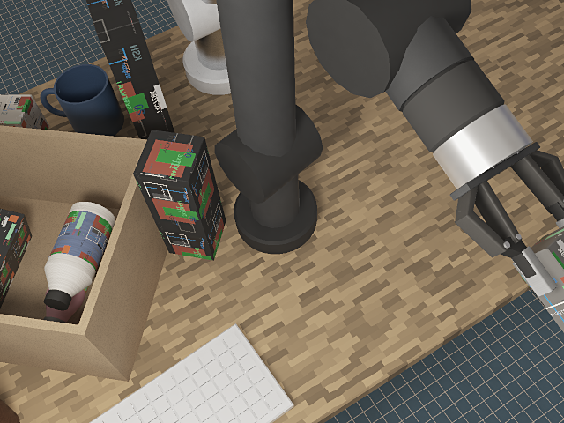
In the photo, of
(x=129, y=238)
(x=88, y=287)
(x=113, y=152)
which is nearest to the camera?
(x=129, y=238)

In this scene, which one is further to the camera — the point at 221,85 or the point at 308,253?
the point at 221,85

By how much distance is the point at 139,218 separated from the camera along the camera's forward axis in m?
0.73

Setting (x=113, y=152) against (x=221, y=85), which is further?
(x=221, y=85)

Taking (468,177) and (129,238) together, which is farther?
(129,238)

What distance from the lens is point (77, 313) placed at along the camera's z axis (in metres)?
0.81

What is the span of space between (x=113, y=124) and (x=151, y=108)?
150 mm

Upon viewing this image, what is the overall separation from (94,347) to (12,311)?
9.31 inches

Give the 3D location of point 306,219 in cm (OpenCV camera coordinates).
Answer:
(3.4, 1.2, 82.9)

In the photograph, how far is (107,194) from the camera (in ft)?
2.83

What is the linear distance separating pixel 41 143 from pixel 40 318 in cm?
23.9

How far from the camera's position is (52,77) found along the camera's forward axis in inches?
88.73

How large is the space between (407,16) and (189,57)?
2.100 ft

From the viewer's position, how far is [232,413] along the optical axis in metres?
0.71

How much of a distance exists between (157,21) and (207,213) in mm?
1841

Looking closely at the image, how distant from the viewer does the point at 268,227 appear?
0.82 meters

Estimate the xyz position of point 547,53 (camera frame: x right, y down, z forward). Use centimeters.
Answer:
(46.2, -27.5, 102.3)

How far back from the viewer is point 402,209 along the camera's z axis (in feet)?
2.86

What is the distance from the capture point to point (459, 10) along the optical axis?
18.47 inches

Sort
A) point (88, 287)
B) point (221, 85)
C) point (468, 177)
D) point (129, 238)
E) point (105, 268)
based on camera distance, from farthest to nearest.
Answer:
point (221, 85)
point (88, 287)
point (129, 238)
point (105, 268)
point (468, 177)

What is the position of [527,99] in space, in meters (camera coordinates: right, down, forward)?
(0.405, -0.185, 0.971)

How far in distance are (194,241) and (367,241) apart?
0.805 feet

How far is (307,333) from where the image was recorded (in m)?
0.78
